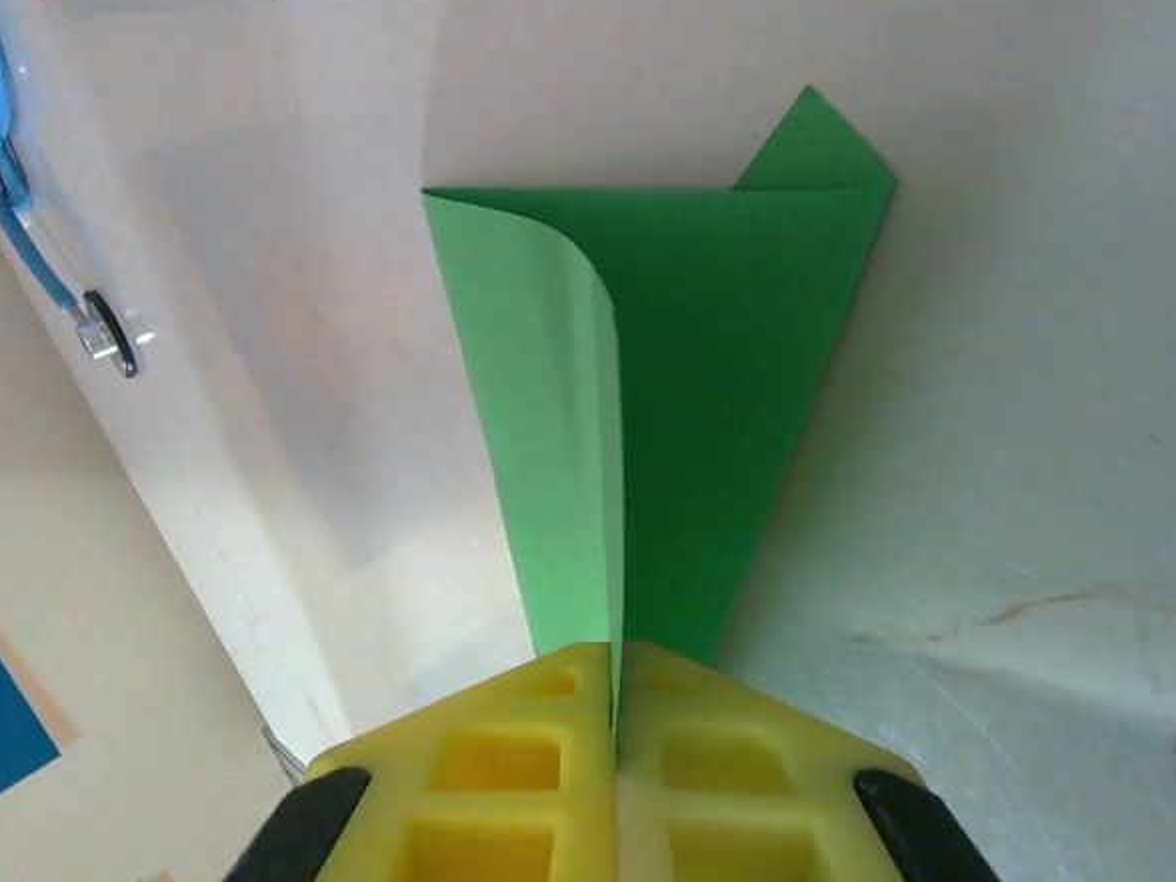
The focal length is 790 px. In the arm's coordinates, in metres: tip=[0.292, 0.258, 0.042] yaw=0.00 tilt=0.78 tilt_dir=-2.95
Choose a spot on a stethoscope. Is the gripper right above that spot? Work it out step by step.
Stethoscope: at (107, 335)
Going straight down, the gripper lands at: (720, 590)
Error right in the image ≈ -0.361 m
Error up in the image ≈ -0.105 m, ignoring height (the point only appears above the landing spot because of the viewpoint)
Image right, in the arm's axes = (cos(yaw), sin(yaw)) = (cos(0.00), sin(0.00)) = (1.000, 0.000)
Image up, in the arm's axes = (-sin(yaw), cos(yaw)) = (0.000, 1.000)
Move = error right * image right + error up * image up = -0.361 * (1.000, 0.000) + (-0.105) * (0.000, 1.000) = (-0.361, -0.105) m
Goal = tip + move = (0.292, 0.258) + (-0.361, -0.105) = (-0.069, 0.153) m
Length of the move = sqrt((-0.361)^2 + (-0.105)^2) = 0.376 m
Lined up (within 0.02 m)? 0.376 >= 0.02, so no
